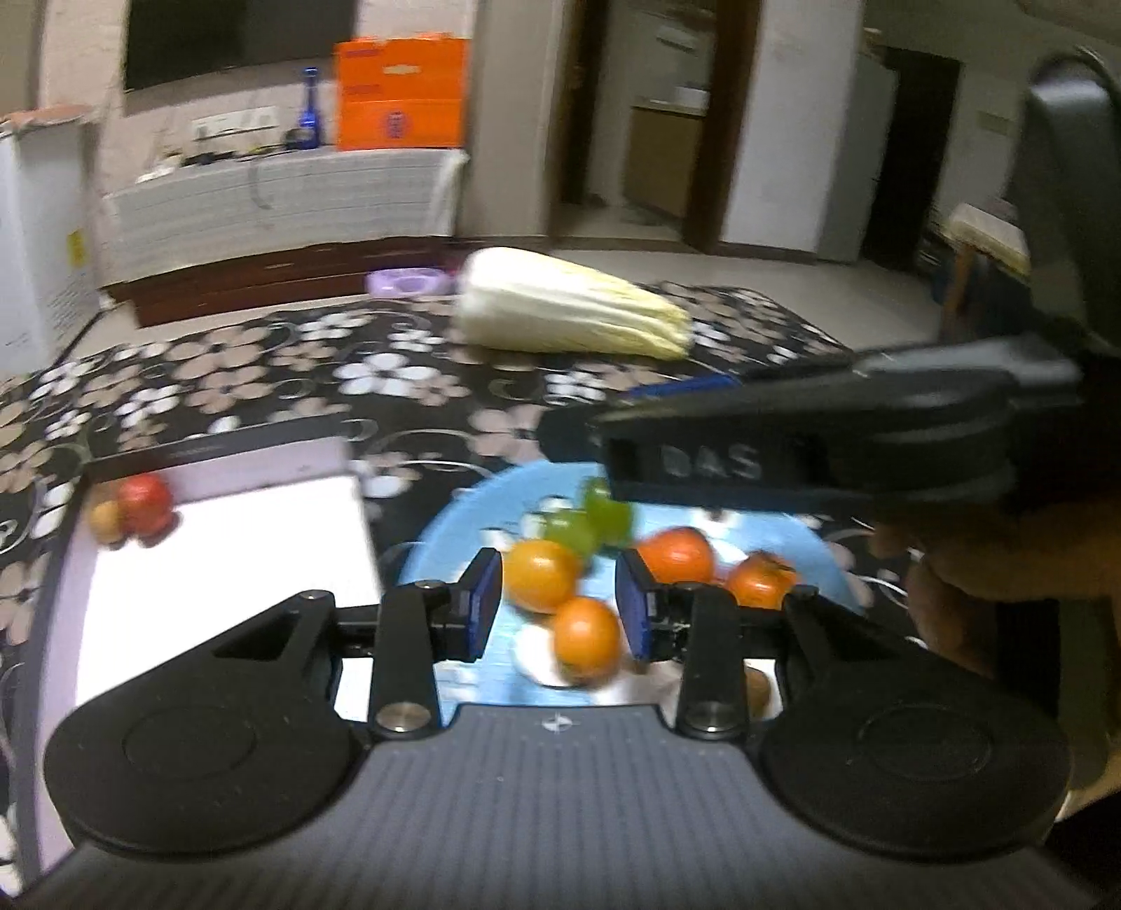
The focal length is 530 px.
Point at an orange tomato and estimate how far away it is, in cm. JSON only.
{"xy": [539, 570], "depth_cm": 21.6}
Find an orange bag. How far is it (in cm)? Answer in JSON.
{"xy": [403, 89], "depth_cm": 128.6}
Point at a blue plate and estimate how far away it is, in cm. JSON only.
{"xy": [492, 507], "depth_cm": 25.1}
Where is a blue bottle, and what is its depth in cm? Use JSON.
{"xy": [309, 131], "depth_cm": 143.7}
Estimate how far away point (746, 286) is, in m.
2.258
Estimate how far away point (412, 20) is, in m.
1.439
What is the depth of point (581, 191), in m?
3.119
